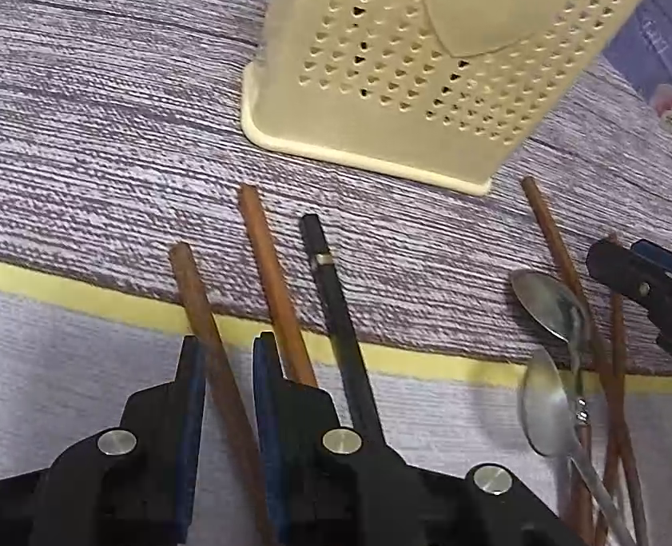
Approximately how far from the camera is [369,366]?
17.1 cm

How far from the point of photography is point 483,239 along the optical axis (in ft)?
0.751

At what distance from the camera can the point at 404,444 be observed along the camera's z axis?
0.525 feet

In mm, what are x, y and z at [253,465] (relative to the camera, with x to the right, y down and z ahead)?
(-22, 58, 137)

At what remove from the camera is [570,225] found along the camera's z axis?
270 mm

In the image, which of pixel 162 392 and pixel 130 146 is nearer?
pixel 162 392

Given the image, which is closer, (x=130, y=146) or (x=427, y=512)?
(x=427, y=512)

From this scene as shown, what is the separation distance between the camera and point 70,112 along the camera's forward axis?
6.85 inches

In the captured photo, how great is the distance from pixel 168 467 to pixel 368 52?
0.511ft

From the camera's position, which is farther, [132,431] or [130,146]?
[130,146]

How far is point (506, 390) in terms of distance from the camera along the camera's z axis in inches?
7.45

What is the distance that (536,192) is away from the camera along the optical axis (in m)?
0.262

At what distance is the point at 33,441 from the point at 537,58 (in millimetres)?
222

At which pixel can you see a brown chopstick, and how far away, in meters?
(220,368), 0.149 meters

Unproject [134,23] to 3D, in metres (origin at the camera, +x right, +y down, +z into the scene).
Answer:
(-0.102, -0.132, 0.219)

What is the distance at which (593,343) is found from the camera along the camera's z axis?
222 mm

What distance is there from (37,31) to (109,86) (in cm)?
6.2

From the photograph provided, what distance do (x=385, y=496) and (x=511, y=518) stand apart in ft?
0.068
